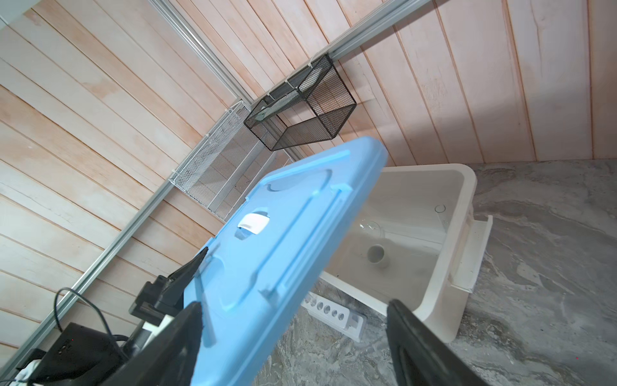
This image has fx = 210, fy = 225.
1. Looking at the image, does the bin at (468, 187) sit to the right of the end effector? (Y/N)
Y
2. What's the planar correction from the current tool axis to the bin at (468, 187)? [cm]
To line the gripper up with the bin at (468, 187) in its own frame, it should move 24.3 centimeters right and 4.2 centimeters down.
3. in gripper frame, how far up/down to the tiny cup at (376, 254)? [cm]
It's 25.5 centimeters down in the gripper's frame.
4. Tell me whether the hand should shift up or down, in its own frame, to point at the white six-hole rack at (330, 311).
Move the gripper down.
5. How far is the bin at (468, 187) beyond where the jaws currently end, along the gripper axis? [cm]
19.9 centimeters forward.
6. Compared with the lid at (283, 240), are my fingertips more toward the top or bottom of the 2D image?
The fingertips are nearer the bottom of the 2D image than the lid at (283, 240).
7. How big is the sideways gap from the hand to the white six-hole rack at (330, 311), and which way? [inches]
Roughly 3.3 inches right.
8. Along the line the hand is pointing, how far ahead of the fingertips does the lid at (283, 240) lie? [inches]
3.4 inches.
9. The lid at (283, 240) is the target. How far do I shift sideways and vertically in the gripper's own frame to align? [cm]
The gripper should go 0.7 centimeters left and 3.2 centimeters down.
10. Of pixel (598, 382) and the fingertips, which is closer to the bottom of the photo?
Pixel (598, 382) is nearer the bottom of the photo than the fingertips.
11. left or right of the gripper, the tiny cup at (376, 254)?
From what I can see, right.
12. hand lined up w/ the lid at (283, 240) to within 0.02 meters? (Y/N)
N
